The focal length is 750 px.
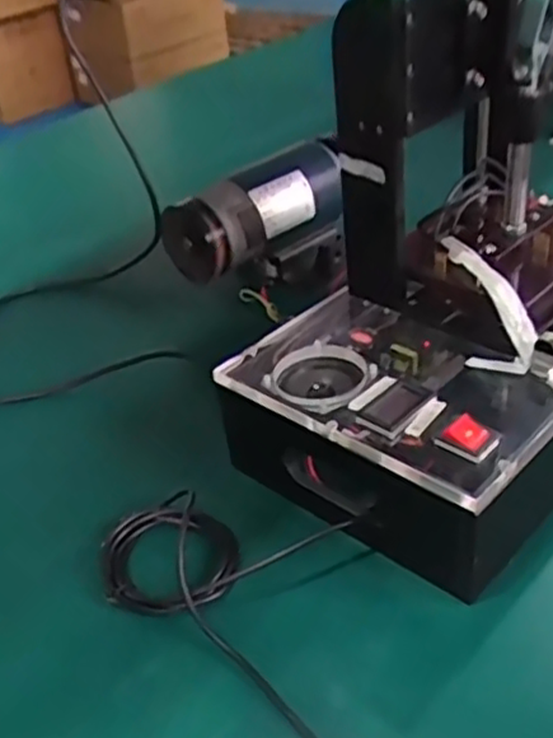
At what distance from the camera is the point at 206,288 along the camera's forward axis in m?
0.771

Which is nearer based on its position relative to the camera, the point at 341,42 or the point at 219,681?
the point at 219,681

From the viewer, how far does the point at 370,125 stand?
1.628 ft

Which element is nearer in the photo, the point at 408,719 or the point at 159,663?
the point at 408,719

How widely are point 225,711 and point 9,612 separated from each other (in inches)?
6.87

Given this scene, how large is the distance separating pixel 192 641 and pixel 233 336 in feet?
1.277

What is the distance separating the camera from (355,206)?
1.766ft

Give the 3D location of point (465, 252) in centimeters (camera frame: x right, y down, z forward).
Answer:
(13.5, -8.2, 53.3)

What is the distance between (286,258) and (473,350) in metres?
0.310

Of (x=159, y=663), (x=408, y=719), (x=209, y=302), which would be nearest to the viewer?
(x=408, y=719)

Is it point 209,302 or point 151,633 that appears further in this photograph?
point 209,302

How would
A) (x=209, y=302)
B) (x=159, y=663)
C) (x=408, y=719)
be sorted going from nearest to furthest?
(x=408, y=719) → (x=159, y=663) → (x=209, y=302)

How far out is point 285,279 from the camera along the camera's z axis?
2.628 ft

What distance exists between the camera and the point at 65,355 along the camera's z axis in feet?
2.505

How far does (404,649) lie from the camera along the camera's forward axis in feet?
1.413

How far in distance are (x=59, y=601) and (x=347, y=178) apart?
34.5 cm

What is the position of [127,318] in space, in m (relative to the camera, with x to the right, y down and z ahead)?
(-0.155, -0.052, 0.808)

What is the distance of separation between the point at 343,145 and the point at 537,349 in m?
0.191

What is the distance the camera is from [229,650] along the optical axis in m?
0.439

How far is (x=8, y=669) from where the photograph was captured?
457 mm

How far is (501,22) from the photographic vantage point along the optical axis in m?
0.462

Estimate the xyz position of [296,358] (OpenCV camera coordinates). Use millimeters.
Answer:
(15, -7, 543)

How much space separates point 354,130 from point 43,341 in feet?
1.369
